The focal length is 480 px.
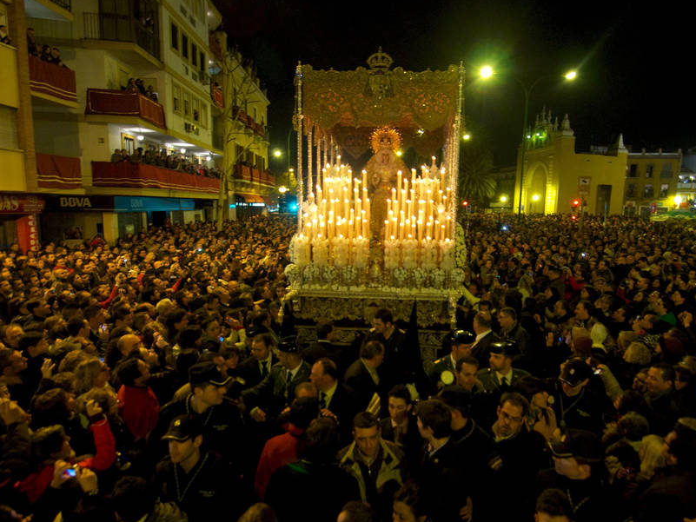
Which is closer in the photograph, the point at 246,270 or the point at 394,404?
the point at 394,404

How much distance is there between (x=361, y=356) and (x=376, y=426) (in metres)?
1.70

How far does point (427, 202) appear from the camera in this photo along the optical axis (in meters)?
9.90

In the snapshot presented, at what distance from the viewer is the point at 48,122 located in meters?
20.1

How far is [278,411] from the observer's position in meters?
4.66

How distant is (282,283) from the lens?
999cm

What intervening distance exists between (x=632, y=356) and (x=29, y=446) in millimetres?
5237

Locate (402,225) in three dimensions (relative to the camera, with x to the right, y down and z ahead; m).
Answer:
(1.13, -0.72, 9.66)

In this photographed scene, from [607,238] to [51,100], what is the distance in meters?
21.4

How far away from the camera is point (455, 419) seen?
334cm

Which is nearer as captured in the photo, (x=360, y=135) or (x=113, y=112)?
(x=360, y=135)

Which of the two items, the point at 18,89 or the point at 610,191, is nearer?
the point at 18,89

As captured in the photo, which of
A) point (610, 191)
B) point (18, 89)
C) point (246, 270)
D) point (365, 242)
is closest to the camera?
point (365, 242)

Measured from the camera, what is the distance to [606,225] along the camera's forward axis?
2737cm

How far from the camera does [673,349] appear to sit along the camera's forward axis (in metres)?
5.39

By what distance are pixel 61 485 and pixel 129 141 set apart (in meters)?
22.7

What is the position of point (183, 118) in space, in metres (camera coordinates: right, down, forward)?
(-8.62, -7.59, 26.82)

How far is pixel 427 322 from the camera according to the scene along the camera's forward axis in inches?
345

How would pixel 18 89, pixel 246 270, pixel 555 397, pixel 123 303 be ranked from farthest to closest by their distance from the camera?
pixel 18 89, pixel 246 270, pixel 123 303, pixel 555 397

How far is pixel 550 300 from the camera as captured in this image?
828 cm

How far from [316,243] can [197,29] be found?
2523cm

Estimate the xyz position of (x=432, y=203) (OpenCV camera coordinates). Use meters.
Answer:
(1.76, -1.18, 9.81)

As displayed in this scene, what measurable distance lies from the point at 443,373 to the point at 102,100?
19957 mm
